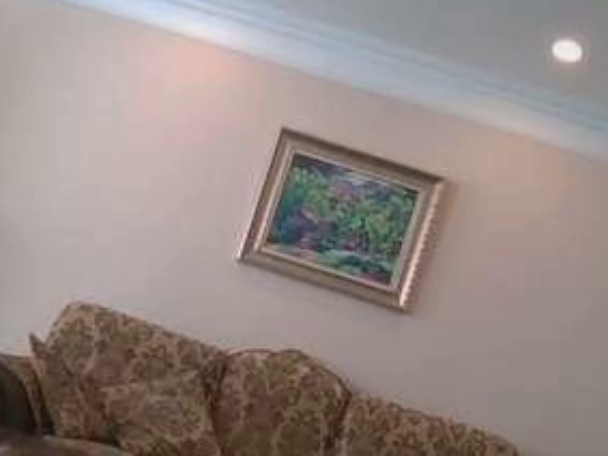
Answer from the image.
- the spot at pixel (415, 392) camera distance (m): 3.689
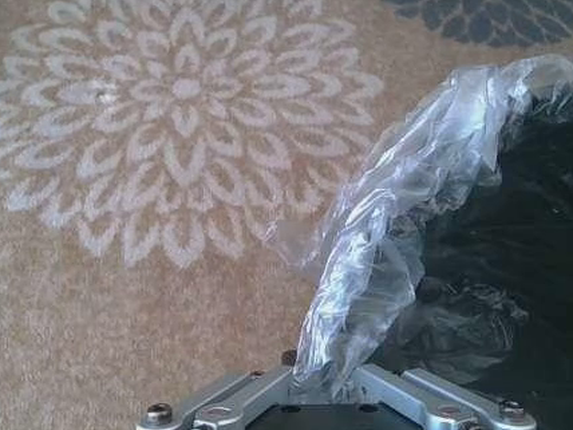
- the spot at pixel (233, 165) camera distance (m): 0.558
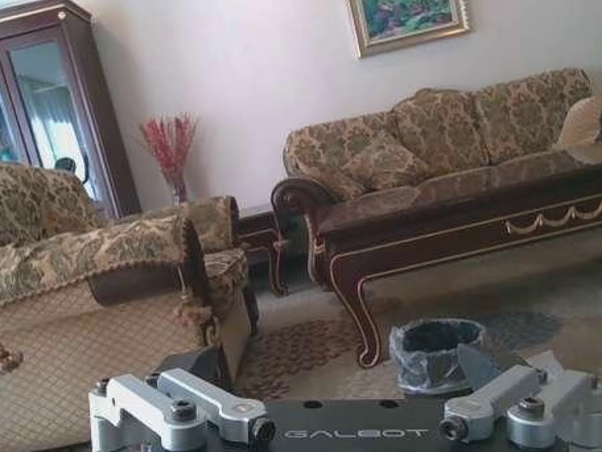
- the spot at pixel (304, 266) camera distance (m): 3.546
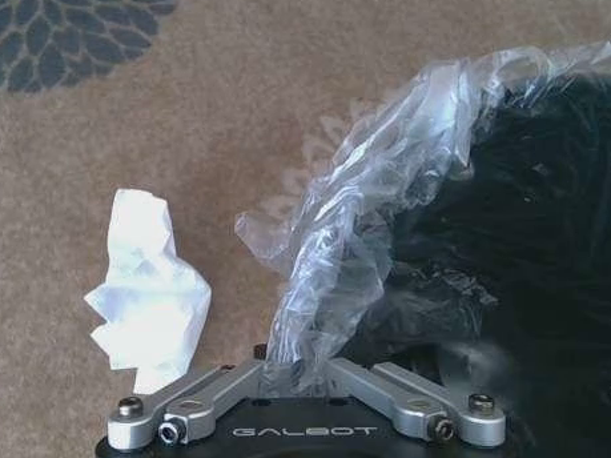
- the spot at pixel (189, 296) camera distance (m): 0.482
